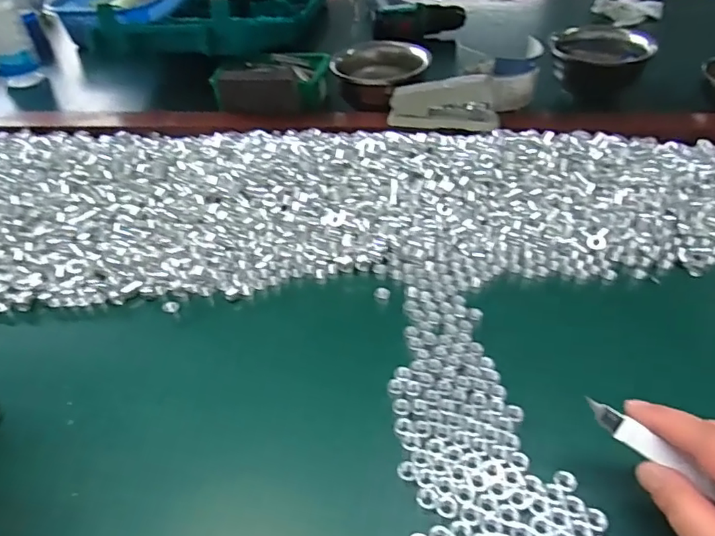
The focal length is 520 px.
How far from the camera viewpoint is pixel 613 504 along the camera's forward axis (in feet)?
0.989

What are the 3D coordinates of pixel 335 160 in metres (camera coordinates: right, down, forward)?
(-0.022, -0.106, 0.517)

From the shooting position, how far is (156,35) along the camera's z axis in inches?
29.13

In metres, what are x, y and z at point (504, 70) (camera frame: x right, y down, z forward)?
(0.171, -0.230, 0.611)

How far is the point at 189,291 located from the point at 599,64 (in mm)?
570

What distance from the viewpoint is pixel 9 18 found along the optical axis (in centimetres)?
79.6

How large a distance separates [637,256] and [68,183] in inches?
20.97

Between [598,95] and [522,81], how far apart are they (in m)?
0.166

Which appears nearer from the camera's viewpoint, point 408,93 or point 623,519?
point 623,519

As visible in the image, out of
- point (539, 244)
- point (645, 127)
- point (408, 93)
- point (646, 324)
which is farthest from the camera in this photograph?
point (645, 127)

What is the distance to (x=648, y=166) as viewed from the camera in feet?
1.700

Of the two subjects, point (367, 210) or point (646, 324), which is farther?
point (367, 210)

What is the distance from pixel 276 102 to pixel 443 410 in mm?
472

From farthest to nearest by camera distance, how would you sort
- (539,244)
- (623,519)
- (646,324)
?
(539,244) > (646,324) > (623,519)

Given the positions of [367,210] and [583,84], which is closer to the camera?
[367,210]

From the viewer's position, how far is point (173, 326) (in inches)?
17.48

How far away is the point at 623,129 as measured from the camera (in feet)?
2.286

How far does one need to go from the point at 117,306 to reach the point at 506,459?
345 mm

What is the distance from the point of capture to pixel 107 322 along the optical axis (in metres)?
0.458

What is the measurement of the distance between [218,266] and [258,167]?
0.112 metres

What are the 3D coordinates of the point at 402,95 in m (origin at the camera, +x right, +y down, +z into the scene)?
(0.053, -0.203, 0.617)

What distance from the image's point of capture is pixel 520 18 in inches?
37.85

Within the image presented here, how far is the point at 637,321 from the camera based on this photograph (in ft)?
1.392
